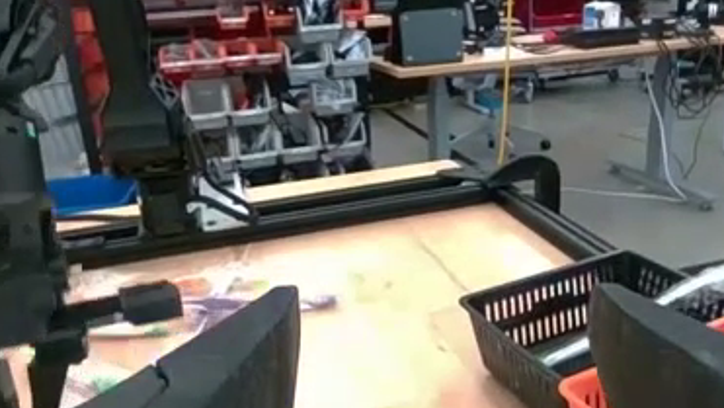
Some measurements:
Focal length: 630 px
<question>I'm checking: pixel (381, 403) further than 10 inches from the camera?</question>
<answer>Yes.</answer>
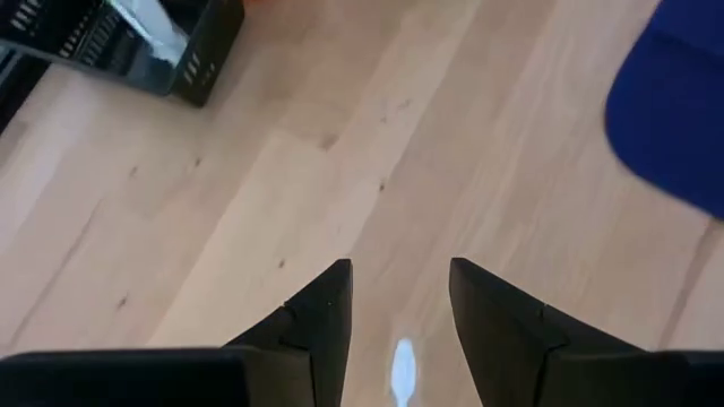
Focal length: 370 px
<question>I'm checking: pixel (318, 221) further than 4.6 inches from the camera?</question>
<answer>Yes.</answer>
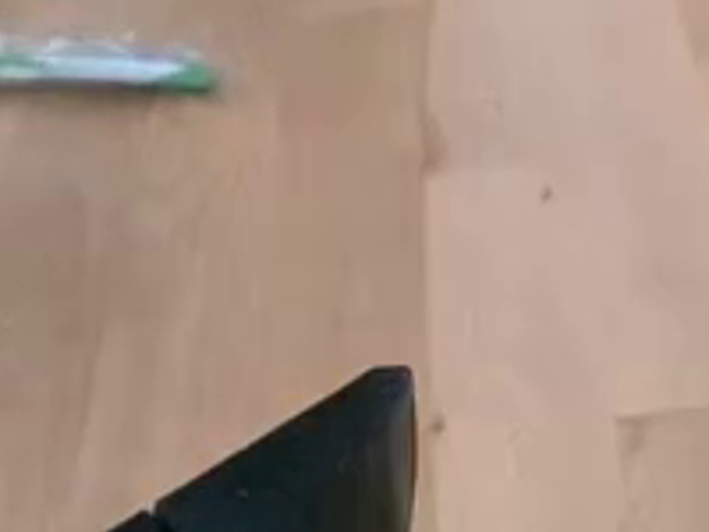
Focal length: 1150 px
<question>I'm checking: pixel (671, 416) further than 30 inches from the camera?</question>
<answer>No.</answer>
